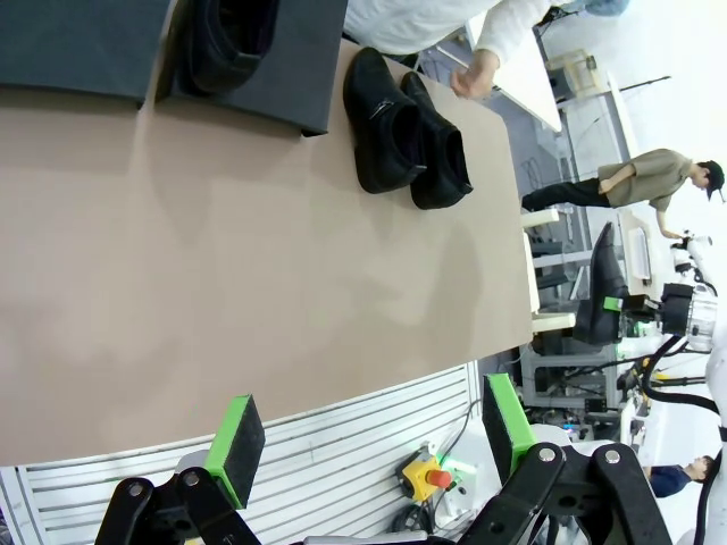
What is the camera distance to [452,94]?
0.867 m

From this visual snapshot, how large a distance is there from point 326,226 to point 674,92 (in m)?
4.337

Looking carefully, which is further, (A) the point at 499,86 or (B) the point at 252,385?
(A) the point at 499,86

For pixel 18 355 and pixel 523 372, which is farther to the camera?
pixel 523 372

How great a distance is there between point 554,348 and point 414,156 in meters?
2.507

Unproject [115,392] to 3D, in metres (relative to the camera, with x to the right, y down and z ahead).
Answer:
(-0.261, 0.117, 0.363)

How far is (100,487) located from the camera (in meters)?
0.434

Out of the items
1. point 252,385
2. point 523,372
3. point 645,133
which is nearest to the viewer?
point 252,385

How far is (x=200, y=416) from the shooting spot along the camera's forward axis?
1.394 ft

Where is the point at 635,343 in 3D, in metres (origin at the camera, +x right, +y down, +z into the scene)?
(1.644, 0.392, 2.128)

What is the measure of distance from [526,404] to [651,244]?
60.28 inches

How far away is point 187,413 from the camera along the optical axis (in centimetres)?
41.6

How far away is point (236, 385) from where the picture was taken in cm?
46.1

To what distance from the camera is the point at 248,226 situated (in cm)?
49.5

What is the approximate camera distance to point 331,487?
2.278ft

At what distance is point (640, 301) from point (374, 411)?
0.551 m

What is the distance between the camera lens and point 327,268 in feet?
1.878

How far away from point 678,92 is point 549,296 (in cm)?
262.7

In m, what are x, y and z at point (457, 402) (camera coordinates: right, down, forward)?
(0.222, 0.302, 0.966)

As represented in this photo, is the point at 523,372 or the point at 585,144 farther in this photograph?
the point at 585,144

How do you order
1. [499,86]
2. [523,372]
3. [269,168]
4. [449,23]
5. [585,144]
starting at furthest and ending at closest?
[585,144] > [523,372] > [499,86] > [449,23] > [269,168]

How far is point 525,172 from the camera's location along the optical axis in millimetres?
3560

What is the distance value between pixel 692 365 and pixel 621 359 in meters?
1.328
